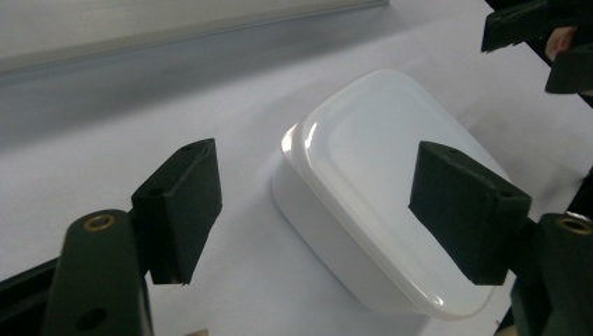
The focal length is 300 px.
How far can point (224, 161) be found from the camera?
0.194 meters

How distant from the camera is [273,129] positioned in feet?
0.720

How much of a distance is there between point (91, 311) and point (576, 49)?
0.259 meters

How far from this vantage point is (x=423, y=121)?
18.1 centimetres

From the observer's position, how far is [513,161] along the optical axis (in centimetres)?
31.9

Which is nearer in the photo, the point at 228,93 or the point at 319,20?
the point at 228,93

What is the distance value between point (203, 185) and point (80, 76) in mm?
148

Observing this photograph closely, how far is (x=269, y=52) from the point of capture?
0.824 ft

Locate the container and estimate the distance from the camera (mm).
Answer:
(378, 189), 143 mm

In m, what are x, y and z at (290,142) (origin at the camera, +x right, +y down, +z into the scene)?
(-0.003, -0.012, 0.145)

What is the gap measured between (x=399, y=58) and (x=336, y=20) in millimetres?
77

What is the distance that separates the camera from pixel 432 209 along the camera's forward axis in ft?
0.318

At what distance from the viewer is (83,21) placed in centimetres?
18.3

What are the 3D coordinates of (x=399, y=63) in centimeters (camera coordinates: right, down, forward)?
(10.6, -10.8, 31.4)

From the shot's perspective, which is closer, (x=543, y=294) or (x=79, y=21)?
(x=543, y=294)

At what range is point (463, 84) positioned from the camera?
1.133ft

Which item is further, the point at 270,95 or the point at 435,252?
the point at 270,95

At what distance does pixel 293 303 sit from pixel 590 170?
0.424 metres
